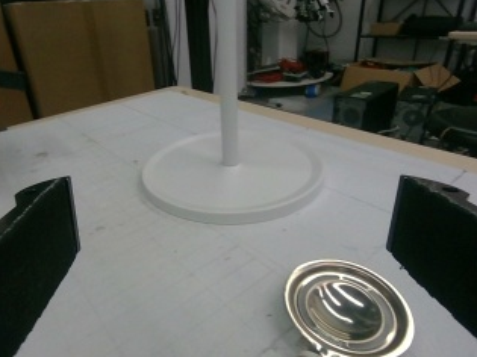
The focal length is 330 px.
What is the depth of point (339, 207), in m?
0.310
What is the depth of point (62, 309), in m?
0.230
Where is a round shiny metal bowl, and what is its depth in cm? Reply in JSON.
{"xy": [349, 312], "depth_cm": 20.2}
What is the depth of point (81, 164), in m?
0.451
